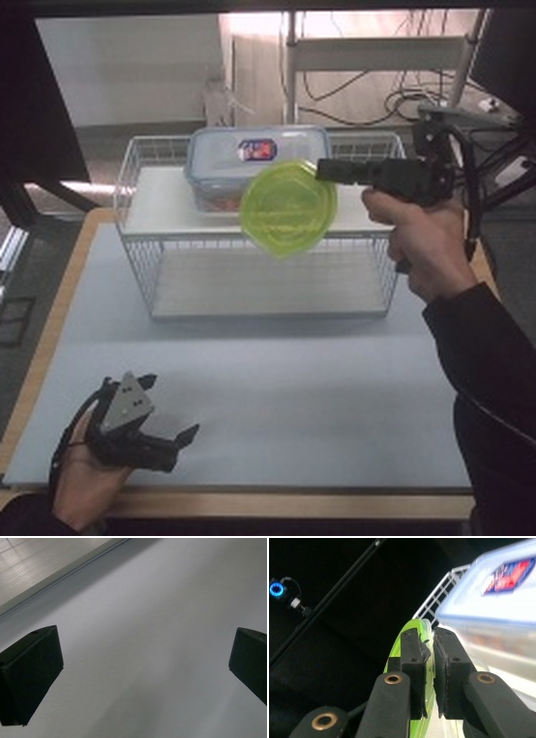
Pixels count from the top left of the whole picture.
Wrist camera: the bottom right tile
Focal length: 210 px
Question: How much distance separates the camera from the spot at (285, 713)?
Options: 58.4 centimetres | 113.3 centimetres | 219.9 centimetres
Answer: 113.3 centimetres

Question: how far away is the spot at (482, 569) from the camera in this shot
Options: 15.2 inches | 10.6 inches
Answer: 10.6 inches

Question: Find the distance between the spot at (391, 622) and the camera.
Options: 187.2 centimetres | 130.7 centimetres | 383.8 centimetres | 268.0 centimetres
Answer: 130.7 centimetres

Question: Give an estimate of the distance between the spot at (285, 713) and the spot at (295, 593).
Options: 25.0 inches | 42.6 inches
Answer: 25.0 inches

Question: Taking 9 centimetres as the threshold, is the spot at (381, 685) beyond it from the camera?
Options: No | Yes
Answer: No

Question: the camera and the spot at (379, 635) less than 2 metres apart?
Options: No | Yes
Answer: Yes

